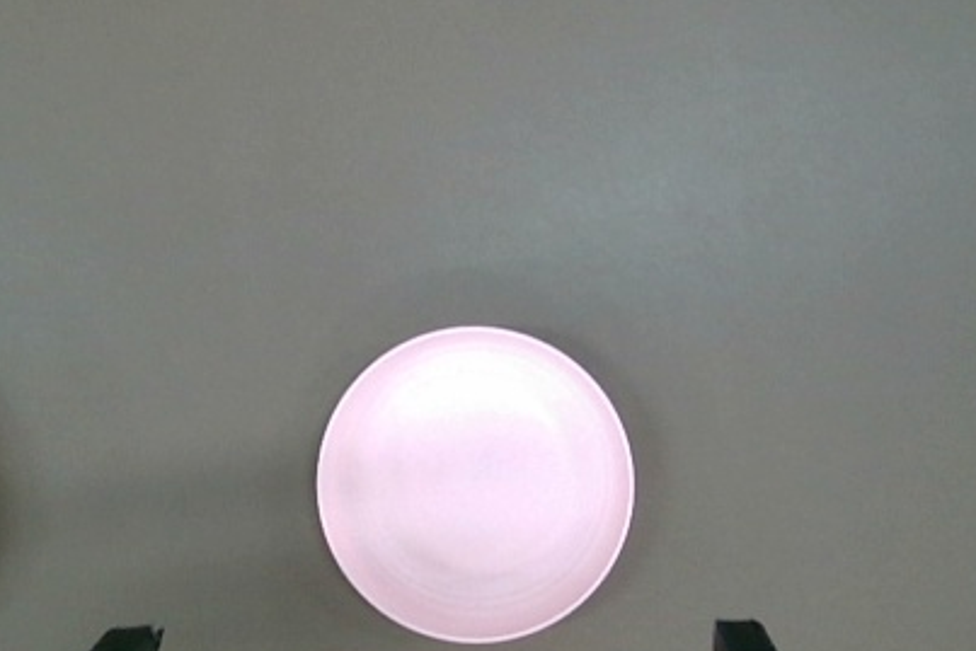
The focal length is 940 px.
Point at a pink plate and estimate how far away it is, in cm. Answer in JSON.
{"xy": [475, 470], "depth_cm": 59.9}
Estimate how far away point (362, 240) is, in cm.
60.8
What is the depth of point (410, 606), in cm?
58.9
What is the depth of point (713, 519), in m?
0.602
